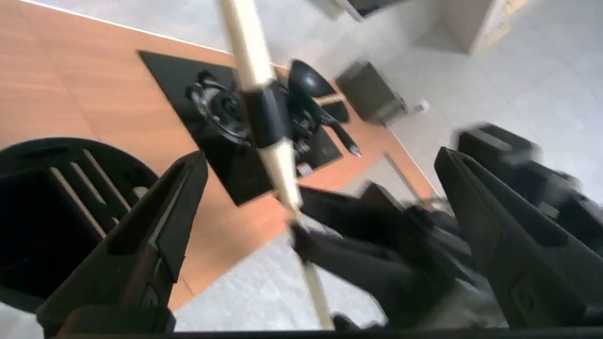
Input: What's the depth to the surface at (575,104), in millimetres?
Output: 1526 millimetres or so.
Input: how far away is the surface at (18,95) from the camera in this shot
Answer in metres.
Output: 0.425 metres.
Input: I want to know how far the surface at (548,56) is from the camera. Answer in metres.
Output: 1.537 metres or so.
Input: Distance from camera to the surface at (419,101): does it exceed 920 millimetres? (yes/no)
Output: Yes.
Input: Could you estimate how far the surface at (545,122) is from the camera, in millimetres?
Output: The camera is 1586 millimetres from the surface at (545,122).
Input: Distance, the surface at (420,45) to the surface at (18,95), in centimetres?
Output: Approximately 184.0 centimetres.
